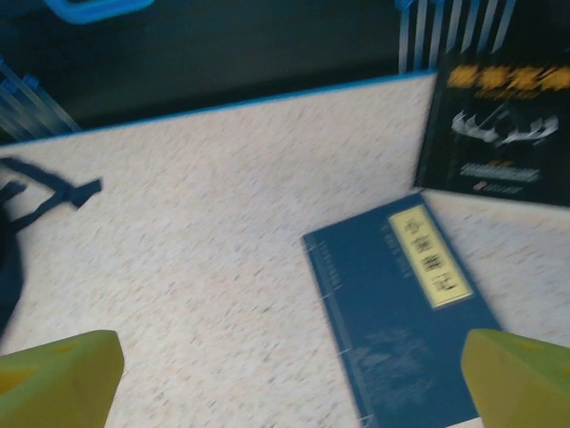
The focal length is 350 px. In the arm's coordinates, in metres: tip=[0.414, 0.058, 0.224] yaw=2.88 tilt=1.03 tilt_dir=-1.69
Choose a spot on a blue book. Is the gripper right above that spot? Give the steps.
Blue book: pixel (401, 312)
Going straight down, the gripper lands at: (354, 402)
Error right in the picture ~ 0.046 m
Error up in the picture ~ 0.065 m
Picture right, in the arm's axes = (cos(yaw), sin(yaw)) = (cos(2.88), sin(2.88)) = (-0.966, 0.259)
Picture up, in the arm's axes = (-sin(yaw), cos(yaw)) = (-0.259, -0.966)
Move = error right * picture right + error up * picture up = 0.046 * (-0.966, 0.259) + 0.065 * (-0.259, -0.966) = (-0.061, -0.051) m
Target = tip + move = (0.414, 0.058) + (-0.061, -0.051) = (0.353, 0.007) m
Length of the move = sqrt((-0.061)**2 + (-0.051)**2) = 0.080 m
Lined up (within 0.02 m)? 0.080 >= 0.02, so no
